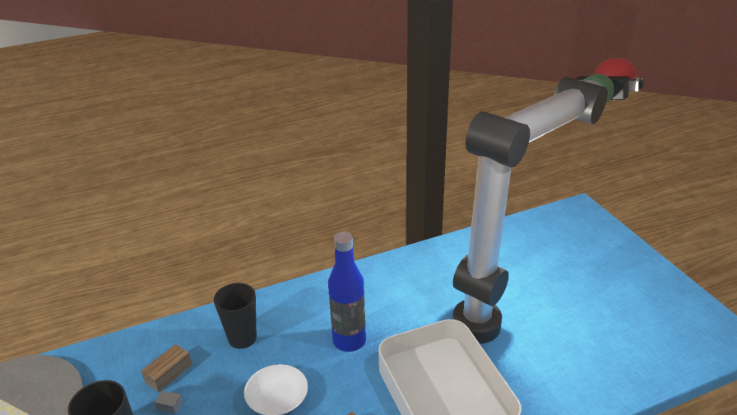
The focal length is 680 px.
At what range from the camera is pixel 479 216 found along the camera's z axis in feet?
3.500

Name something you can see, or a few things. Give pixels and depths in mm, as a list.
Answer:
- bowl (275, 389): 1120 mm
- bottle (346, 297): 1114 mm
- block (168, 402): 1085 mm

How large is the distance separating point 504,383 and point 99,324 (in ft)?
6.117

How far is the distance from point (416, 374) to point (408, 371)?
15 mm

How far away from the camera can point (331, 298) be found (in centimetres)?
113.1

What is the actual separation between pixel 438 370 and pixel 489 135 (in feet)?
1.365

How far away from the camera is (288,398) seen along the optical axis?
110.6cm

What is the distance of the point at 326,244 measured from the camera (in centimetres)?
283.1

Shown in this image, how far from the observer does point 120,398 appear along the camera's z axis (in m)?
1.037

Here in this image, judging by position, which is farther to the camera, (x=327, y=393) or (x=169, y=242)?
(x=169, y=242)

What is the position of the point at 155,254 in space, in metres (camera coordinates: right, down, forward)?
(-0.884, 0.196, 2.808)

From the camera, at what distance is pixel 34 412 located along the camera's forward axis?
1.096m

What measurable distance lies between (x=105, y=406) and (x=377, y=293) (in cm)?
51.6

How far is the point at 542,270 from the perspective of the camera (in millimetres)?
1350

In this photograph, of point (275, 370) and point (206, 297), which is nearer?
point (275, 370)

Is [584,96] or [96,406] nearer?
[96,406]

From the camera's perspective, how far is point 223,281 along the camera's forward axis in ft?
8.738

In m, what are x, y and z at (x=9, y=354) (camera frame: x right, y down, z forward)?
(-1.260, 0.515, 2.379)
